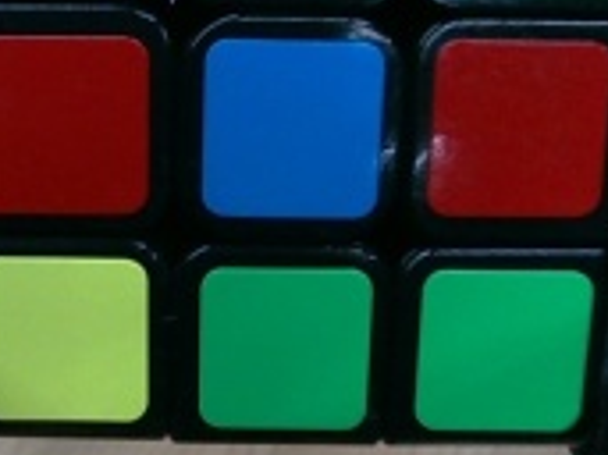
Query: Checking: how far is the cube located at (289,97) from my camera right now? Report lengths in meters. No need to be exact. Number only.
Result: 0.07
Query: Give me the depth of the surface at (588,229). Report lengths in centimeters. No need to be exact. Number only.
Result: 8
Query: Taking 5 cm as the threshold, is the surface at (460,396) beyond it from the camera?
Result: Yes
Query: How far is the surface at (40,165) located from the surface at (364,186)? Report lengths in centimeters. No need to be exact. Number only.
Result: 3
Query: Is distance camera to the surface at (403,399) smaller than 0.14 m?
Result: Yes
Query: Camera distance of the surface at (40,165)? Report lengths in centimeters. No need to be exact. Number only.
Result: 7
